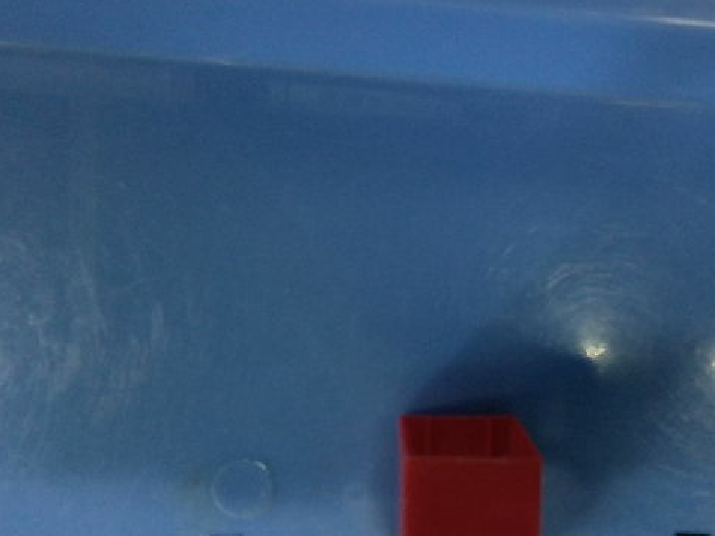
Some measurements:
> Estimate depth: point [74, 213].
18.2 centimeters.
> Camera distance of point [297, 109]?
17.8 centimeters.
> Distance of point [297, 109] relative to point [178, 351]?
7.0 centimeters.
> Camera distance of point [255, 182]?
18.0 centimeters.
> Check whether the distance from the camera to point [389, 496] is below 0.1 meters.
No.
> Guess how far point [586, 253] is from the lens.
18.0 centimeters.
